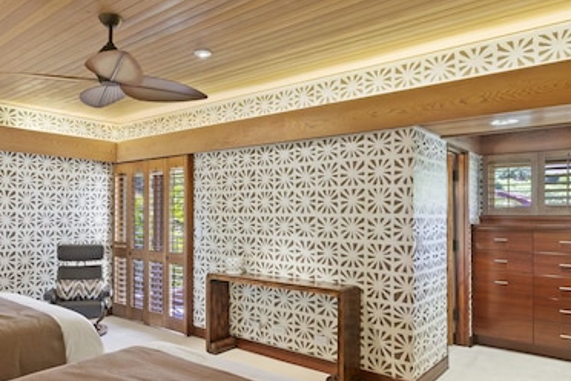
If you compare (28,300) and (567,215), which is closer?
(28,300)

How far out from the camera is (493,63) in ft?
11.4

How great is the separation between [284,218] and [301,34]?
1757 mm

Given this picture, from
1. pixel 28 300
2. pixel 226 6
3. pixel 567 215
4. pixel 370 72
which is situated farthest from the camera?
pixel 567 215

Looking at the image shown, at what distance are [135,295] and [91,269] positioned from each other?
2.51ft

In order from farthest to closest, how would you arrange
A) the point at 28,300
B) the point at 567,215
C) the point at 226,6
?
the point at 567,215 → the point at 28,300 → the point at 226,6

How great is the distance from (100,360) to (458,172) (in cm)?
408

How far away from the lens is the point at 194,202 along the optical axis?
16.7 feet

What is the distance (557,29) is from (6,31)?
3.68 m

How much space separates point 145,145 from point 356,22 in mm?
3139

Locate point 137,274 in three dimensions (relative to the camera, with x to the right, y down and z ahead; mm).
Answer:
(-1909, 1073, 5527)

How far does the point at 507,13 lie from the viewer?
3.10 meters

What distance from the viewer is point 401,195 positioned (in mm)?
3688

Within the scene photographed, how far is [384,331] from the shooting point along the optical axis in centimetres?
370

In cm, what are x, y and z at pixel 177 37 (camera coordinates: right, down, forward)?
(-78, -108, 317)

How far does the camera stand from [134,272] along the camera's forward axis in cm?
556

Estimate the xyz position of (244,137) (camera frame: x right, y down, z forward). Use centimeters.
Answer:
(-42, -51, 441)

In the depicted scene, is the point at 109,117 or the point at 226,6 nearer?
the point at 226,6

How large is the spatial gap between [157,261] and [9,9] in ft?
11.0

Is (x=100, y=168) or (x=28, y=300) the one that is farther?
(x=100, y=168)

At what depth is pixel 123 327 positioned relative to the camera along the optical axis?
510 centimetres

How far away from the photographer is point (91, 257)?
5040mm

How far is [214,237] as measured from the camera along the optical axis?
4912 millimetres
